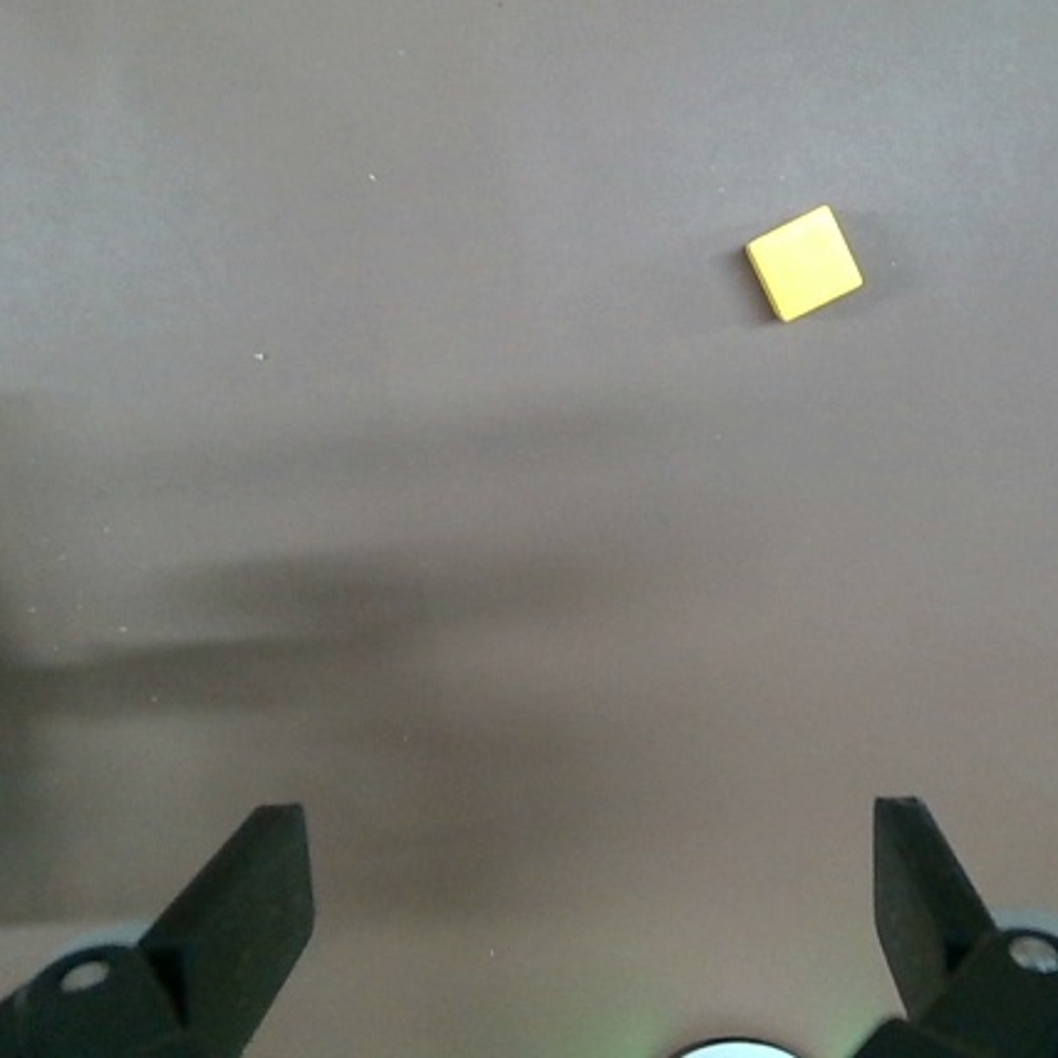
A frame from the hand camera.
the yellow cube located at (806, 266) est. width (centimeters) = 5
